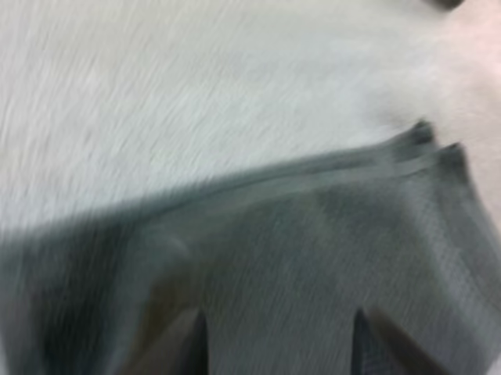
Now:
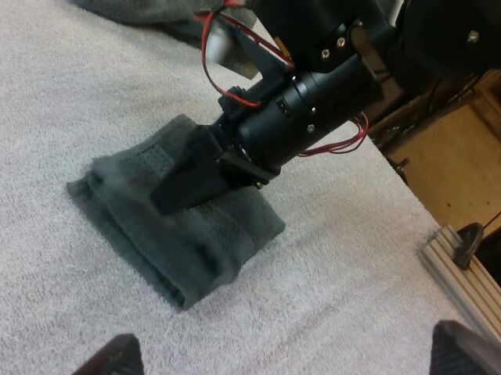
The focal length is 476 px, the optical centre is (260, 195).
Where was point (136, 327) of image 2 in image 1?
out of view
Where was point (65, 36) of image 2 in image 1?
out of view
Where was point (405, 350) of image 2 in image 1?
out of view
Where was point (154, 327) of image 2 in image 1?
out of view
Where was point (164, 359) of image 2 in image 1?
out of view
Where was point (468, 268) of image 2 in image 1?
out of view
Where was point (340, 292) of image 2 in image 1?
out of view
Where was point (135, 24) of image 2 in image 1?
out of view
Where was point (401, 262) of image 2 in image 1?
out of view
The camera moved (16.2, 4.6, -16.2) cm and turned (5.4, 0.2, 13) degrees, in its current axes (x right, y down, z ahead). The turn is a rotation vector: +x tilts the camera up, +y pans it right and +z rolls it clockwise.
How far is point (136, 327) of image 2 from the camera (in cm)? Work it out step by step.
In image 1: out of view, so can't triangulate
Depth by eye ≈ 39.0 cm
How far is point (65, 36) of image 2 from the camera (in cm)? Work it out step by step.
In image 1: out of view, so can't triangulate
Depth by eye ≈ 48.6 cm
